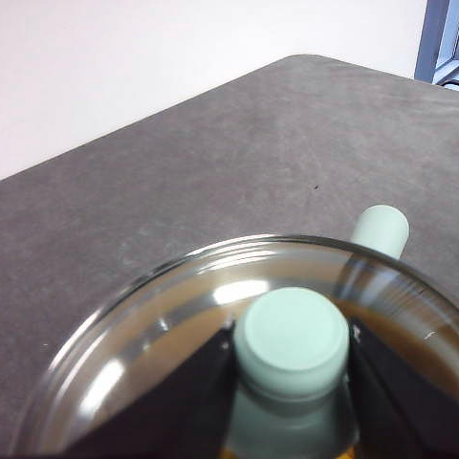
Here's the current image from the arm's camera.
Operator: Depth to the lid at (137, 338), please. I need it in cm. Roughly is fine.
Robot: About 17 cm
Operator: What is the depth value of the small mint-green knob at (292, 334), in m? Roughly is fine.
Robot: About 0.10 m
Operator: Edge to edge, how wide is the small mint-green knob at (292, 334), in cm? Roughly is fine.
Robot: About 3 cm
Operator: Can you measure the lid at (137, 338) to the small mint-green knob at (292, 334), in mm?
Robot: About 86 mm
